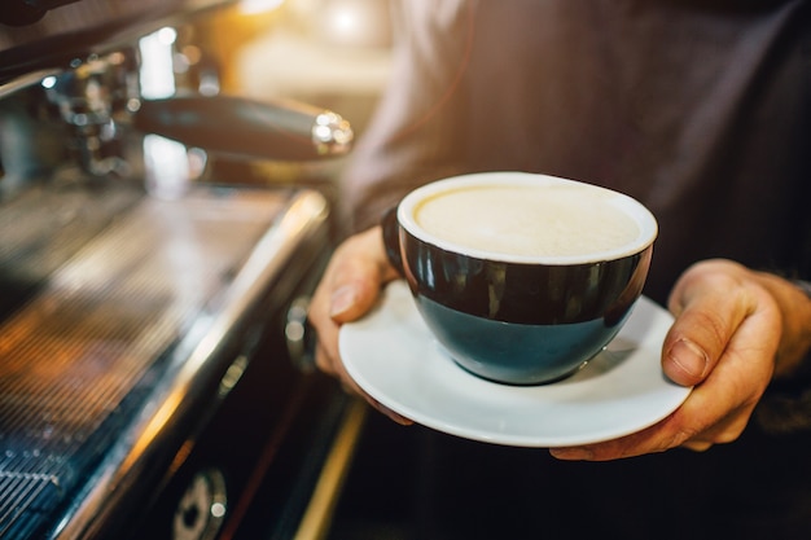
### I'm about to grab the large ceramic cup at pixel (521, 268). How wide is it? (Unit: millimetres) Number only.
111

### How long does the cappuccino measure from end to end? (Unit: millimetres) Number only.
102

### How far is the cappuccino from me, looking through this camera? (Unit: millimetres) Number only.
466

### Give the true size of the white saucer along its longest axis. (Unit: millimetres) Number only.
148

